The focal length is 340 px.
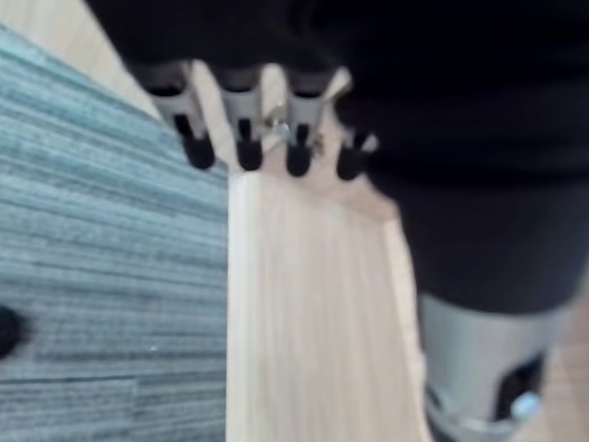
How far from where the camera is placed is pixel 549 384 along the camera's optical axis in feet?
1.488

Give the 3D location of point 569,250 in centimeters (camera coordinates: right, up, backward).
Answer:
(3.5, -0.4, -4.3)

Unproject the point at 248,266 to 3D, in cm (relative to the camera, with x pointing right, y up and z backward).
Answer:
(-6.7, -6.6, -48.4)

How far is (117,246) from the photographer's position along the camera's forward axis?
43.1 cm

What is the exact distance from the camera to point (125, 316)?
1.334 feet

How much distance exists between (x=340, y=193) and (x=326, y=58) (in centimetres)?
57.7

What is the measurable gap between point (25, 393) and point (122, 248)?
0.179 m

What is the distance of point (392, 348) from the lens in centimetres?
61.5

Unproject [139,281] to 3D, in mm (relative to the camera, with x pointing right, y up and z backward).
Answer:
(-201, -78, -432)

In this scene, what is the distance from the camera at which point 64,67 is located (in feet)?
1.556

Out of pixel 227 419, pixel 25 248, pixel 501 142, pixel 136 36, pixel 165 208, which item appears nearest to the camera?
pixel 501 142

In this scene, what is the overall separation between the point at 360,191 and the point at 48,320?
1.640ft

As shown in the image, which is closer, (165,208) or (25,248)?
(25,248)

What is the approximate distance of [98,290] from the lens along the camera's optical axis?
39.8cm

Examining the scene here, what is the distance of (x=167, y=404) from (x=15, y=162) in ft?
1.092

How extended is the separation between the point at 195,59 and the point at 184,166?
489mm

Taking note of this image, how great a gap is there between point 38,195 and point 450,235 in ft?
1.550

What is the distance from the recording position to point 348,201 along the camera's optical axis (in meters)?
0.663

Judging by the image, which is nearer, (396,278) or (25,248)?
(25,248)

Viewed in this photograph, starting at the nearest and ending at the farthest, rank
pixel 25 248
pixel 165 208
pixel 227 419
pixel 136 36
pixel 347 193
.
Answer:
1. pixel 136 36
2. pixel 25 248
3. pixel 227 419
4. pixel 165 208
5. pixel 347 193

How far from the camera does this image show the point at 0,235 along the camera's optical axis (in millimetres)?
356

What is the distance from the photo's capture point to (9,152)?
1.283 feet

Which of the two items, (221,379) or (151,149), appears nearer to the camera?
(221,379)
